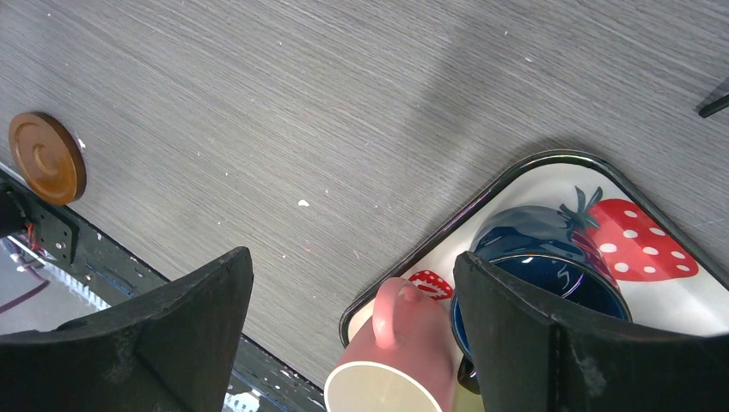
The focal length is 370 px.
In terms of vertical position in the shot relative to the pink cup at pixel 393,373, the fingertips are further up.
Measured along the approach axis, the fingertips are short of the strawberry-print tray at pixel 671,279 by 4 centimetres.
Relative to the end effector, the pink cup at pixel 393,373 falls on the right.
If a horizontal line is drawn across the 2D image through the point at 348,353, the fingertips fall above it.
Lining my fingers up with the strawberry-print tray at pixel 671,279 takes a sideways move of 21 centimetres to the right.
